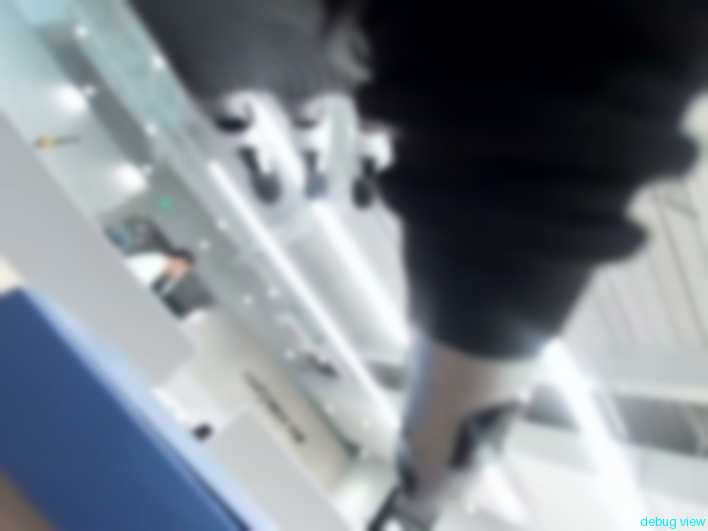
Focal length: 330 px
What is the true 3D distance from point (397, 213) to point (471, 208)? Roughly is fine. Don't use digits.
Fourteen millimetres.
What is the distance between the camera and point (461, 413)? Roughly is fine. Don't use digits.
Sixty-four millimetres.
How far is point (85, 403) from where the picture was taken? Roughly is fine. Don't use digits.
One hundred four millimetres.
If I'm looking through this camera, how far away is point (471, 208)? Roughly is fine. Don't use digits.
Fifty-three millimetres.
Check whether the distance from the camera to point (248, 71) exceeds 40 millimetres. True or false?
True.
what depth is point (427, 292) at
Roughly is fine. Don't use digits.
Sixty-two millimetres.
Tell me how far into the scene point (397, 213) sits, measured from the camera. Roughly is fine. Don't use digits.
Sixty-two millimetres.
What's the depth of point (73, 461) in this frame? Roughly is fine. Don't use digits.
Ninety-six millimetres.
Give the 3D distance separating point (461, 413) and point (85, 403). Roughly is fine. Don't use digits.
One hundred thirteen millimetres.
